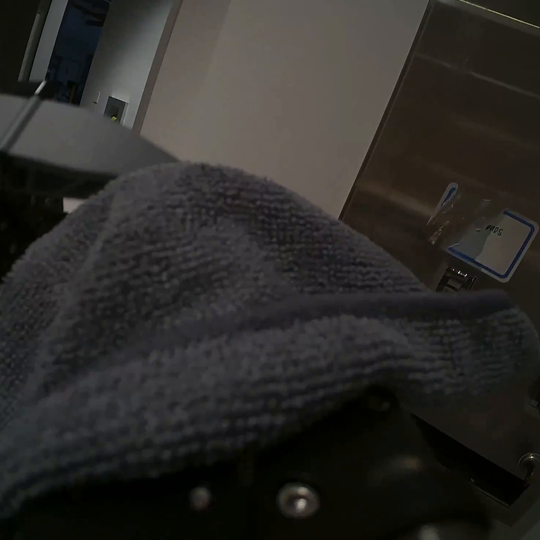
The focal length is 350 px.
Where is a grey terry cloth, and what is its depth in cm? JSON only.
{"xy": [195, 313], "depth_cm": 6.6}
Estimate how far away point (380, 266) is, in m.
0.081
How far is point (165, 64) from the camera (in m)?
0.935
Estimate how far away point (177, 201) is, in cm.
7.4
